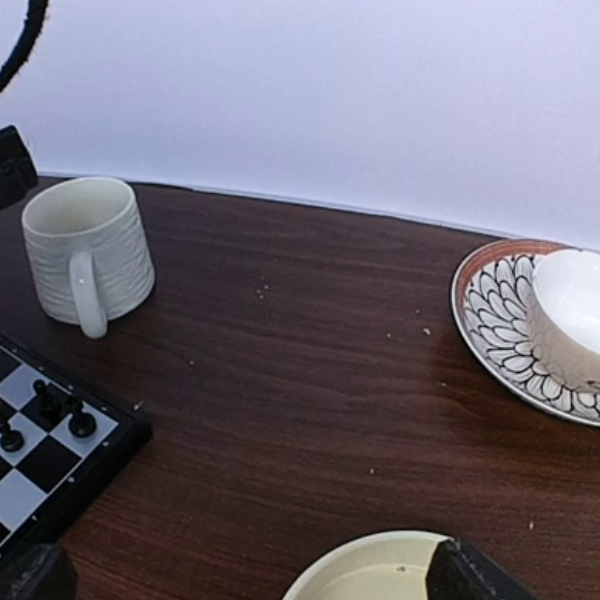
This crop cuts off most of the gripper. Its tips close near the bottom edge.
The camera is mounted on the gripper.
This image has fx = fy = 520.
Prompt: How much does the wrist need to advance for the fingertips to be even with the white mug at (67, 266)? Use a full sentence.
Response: The white mug at (67, 266) lies ahead of the gripper tips, along the gripper axis, by 281 millimetres.

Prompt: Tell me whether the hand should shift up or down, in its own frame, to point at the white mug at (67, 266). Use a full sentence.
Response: To aim directly at the white mug at (67, 266), the end effector must shift, in its own frame, down.

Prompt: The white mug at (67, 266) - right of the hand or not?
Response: No.

